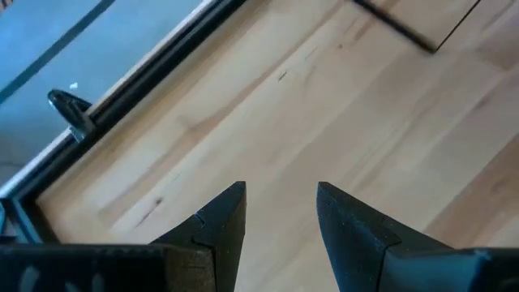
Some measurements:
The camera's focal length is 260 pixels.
how far in front of the tool tip is the short dark bracket near (x=69, y=105), along the approach
Roughly is fine. Say it as you would aloud. eight inches
Is the short dark bracket near (x=69, y=105) located on the left relative to the gripper in this image? yes
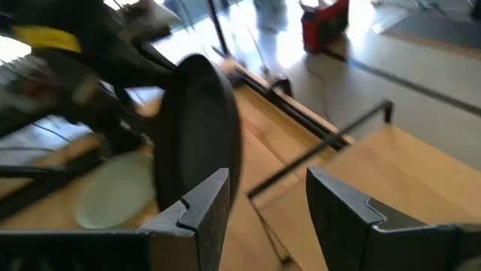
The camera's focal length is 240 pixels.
how far in front of the tool tip is the black plate near (x=198, y=149), along the approach
Roughly is fine. Say it as you would aloud. five inches
Is the black plate near (x=198, y=149) located on the left relative to the gripper in this image? yes
